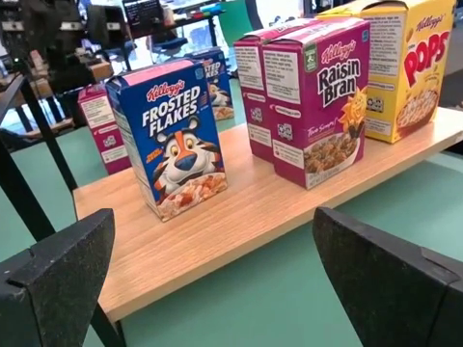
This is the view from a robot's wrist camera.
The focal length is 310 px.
Input: vertical offset, wrist-cam image, gripper line to the pink Raisin Bran box located at [316, 58]
I need it in centimetres.
Output: Up: 5.5 centimetres
Input: Gripper-frame vertical error to the yellow box located at [411, 23]? I need it in centimetres.
Output: Up: 8.1 centimetres
Input: How far into the scene is the pink Raisin Bran box located at [316, 58], counting from the camera? I need it in centimetres.
Output: About 21.7 centimetres
Input: How far should you strafe to line up with the yellow box located at [411, 23]? I need it in centimetres.
Output: Right: 15.9 centimetres
Input: What's the remaining forward stroke to the yellow box located at [411, 23]? I need it in centimetres.
Output: About 17.3 centimetres
Input: Should the hand be moved left or right to match up with the pink Raisin Bran box located at [316, 58]?
Output: Right
